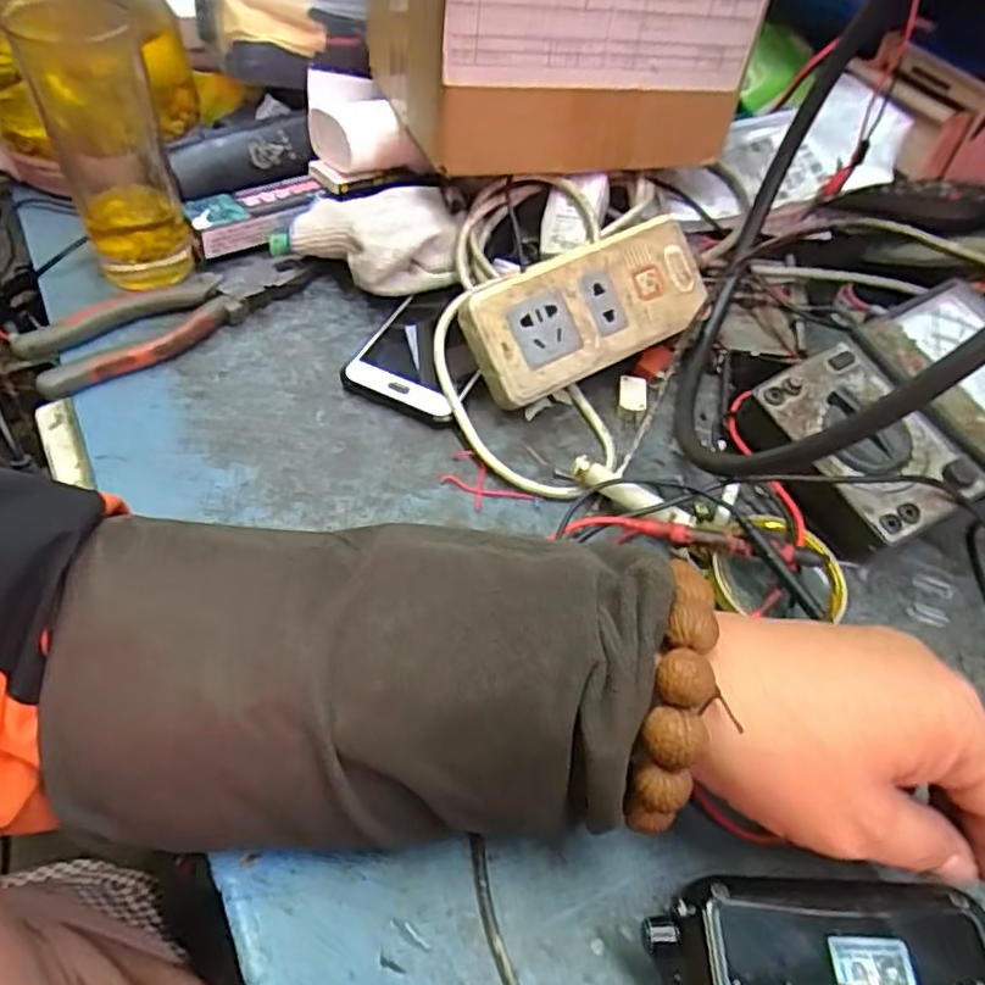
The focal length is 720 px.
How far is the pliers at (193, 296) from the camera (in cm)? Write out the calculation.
Edges: (31, 364), (313, 262)
Physical size parallel to the image plane ≈ 19.1 cm
Size in the image = √((313 − 31)² + (364 − 262)²) = 300 px
Depth = focal length × physical size ÷ size in the image = 720 × 19.1 ÷ 300 = 45.8 cm
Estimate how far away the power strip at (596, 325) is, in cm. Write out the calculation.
Edges: (474, 359), (695, 259)
Physical size parallel to the image plane ≈ 14.9 cm
Size in the image = √((695 − 474)² + (359 − 259)²) = 243 px
Depth = focal length × physical size ÷ size in the image = 720 × 14.9 ÷ 243 = 44.1 cm
